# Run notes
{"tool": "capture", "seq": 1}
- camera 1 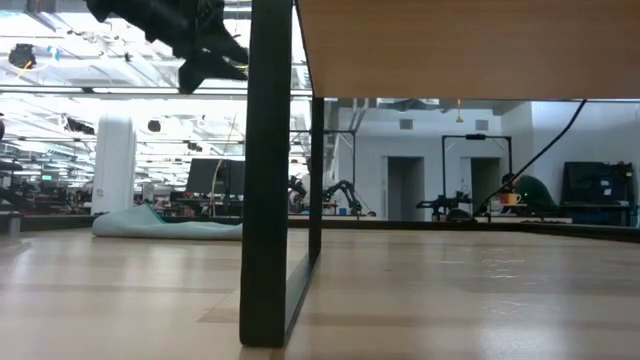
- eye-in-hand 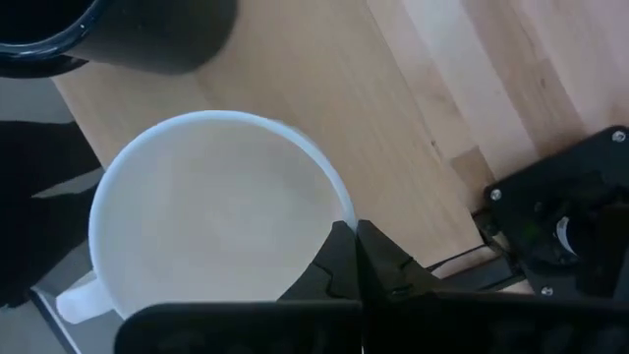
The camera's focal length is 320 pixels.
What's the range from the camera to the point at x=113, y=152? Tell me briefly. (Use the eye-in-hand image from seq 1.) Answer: Roughly 21.7 cm.
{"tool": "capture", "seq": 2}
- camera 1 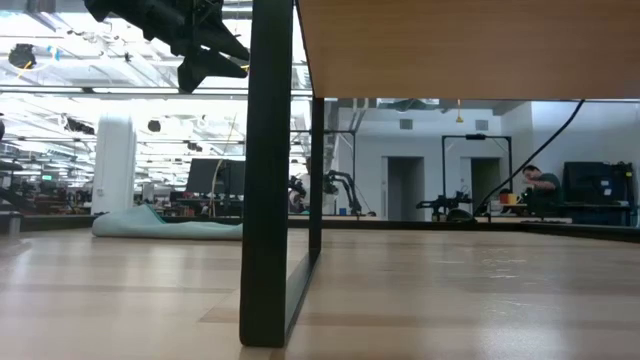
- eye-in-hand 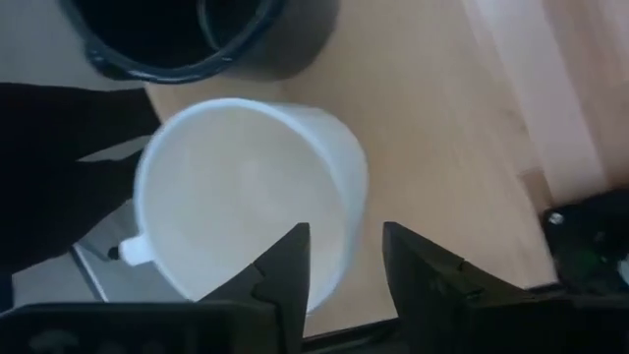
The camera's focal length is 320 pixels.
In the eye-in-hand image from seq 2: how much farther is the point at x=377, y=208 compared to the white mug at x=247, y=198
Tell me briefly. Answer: Depth difference is 5.4 cm.
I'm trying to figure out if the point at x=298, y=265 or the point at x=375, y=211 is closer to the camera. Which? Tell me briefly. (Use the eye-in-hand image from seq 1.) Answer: The point at x=298, y=265 sits closer.
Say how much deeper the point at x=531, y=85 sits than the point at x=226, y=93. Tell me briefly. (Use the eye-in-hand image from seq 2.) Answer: Roughly 7.5 cm farther from the camera.
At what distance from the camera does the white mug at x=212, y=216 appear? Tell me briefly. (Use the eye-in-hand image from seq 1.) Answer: It's about 14.6 cm away.
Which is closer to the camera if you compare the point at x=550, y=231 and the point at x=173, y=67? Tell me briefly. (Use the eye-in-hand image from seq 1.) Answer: the point at x=173, y=67
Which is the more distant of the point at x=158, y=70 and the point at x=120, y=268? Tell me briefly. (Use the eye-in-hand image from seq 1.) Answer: the point at x=158, y=70
